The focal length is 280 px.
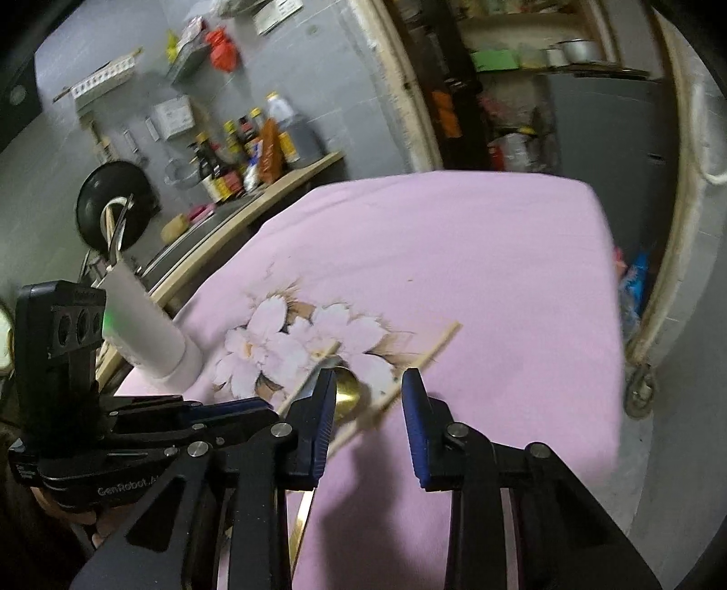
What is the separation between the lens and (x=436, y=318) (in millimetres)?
178

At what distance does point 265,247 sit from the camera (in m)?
0.346

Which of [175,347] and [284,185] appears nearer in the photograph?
[175,347]

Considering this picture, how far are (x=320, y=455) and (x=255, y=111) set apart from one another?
96.8 cm

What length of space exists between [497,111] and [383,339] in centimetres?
179.2

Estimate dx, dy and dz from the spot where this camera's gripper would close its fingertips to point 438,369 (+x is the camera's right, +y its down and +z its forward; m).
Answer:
(0.040, -0.001, 0.022)

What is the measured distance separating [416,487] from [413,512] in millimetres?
13

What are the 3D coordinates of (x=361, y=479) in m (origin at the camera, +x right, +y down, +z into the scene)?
(-0.002, 0.084, 0.116)

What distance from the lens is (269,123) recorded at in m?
0.624

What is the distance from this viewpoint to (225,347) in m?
0.233

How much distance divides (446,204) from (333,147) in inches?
23.29

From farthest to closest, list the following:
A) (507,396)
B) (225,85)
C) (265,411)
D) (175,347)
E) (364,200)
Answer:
1. (225,85)
2. (364,200)
3. (175,347)
4. (265,411)
5. (507,396)

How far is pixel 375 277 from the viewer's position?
0.750 ft

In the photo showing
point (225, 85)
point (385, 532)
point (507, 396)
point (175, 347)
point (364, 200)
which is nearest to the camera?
point (385, 532)

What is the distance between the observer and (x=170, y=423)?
0.437 feet

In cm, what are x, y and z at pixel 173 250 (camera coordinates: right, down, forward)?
(-62.4, -18.0, 74.1)

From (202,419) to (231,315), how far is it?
15.6 centimetres

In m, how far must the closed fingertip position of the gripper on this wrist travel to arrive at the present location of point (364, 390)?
0.031

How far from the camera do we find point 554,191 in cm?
23.3

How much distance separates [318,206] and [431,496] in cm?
38.4

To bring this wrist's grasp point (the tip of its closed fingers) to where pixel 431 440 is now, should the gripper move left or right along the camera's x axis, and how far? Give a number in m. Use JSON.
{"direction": "right", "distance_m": 0.019}

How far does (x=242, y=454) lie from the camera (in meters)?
0.070

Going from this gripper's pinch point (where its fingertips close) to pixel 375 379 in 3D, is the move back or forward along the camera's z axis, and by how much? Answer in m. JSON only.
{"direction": "forward", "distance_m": 0.031}

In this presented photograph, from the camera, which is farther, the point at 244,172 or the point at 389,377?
the point at 244,172

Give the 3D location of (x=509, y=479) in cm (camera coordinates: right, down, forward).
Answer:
(4.2, 5.1, 6.2)

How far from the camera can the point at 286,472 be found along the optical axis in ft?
0.215

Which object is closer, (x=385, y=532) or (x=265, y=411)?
(x=385, y=532)
